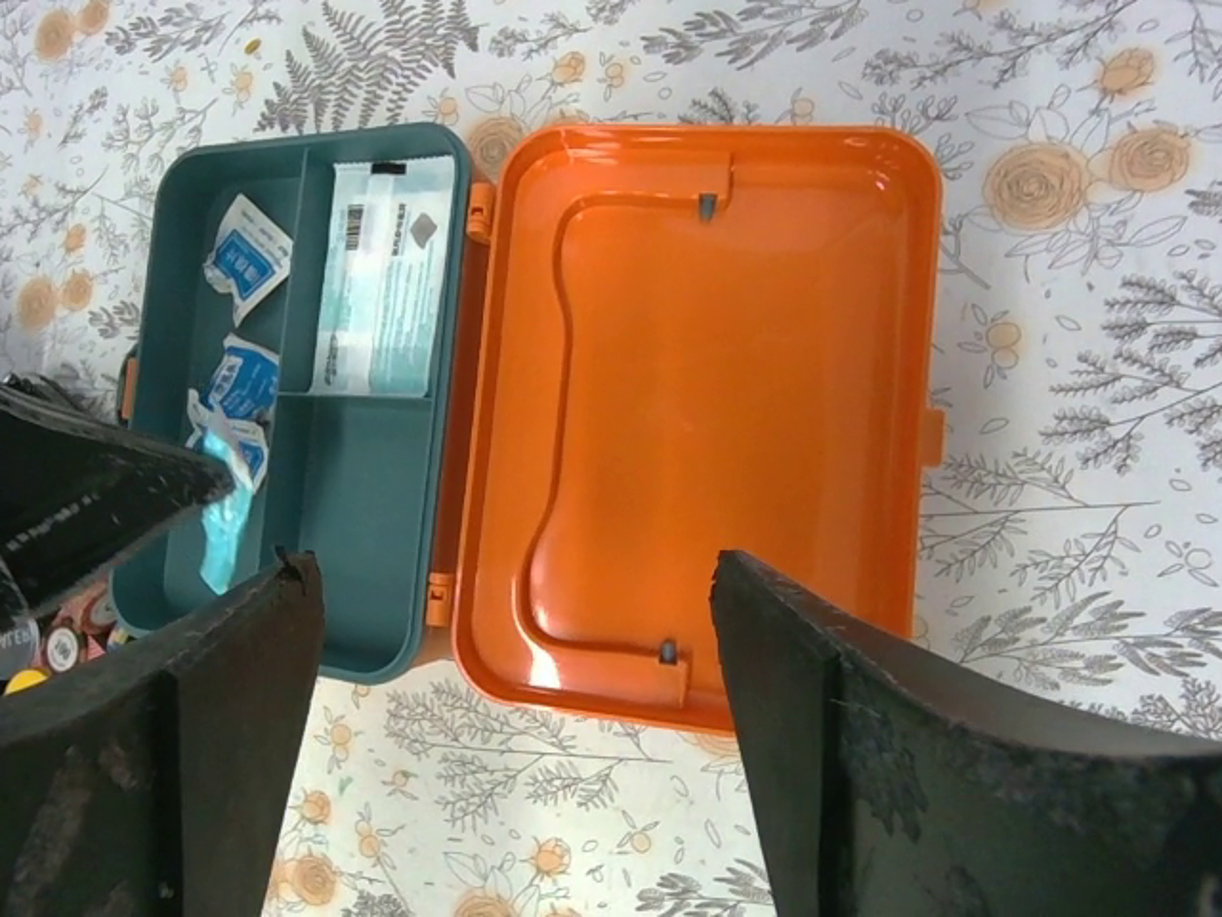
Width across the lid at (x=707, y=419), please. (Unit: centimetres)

16.3 centimetres.

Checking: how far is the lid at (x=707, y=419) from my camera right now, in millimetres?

315 millimetres.

